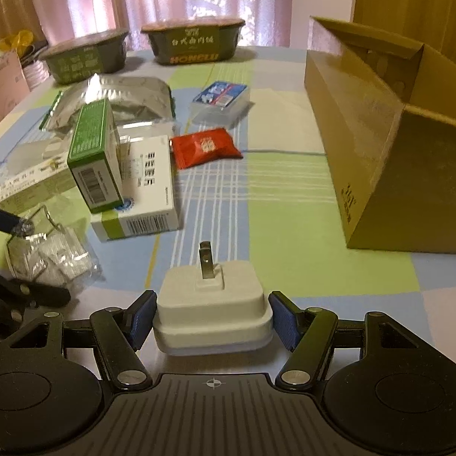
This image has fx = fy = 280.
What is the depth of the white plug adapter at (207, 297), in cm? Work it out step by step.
Physical size ≈ 4.8 cm
Opposite edges: (157, 302), (264, 293)
Apparent size = √((264 − 157)² + (302 − 293)²) = 107 px
Depth = focal length × physical size ÷ apparent size = 280 × 4.8 ÷ 107 = 12.6 cm
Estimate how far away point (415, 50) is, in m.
0.294
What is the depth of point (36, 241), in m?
0.203
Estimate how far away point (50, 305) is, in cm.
16.9
